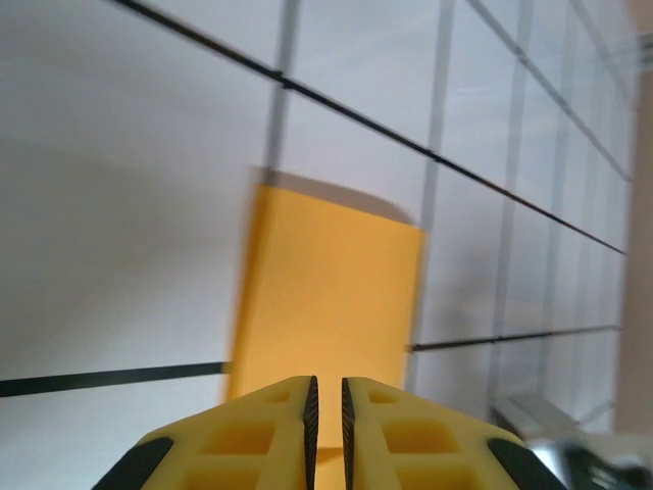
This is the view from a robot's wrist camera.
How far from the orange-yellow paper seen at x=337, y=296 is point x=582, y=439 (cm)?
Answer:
In the real scene, point x=582, y=439 and the orange-yellow paper seen at x=337, y=296 are separated by 11.0 cm, point to point.
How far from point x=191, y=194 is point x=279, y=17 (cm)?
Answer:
In the real scene, point x=279, y=17 and point x=191, y=194 are separated by 7.2 cm, point to point.
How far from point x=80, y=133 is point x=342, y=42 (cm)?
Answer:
In the real scene, point x=342, y=42 and point x=80, y=133 are separated by 10.7 cm, point to point.
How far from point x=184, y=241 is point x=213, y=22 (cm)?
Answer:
In the real scene, point x=213, y=22 and point x=184, y=241 are separated by 6.8 cm, point to point.
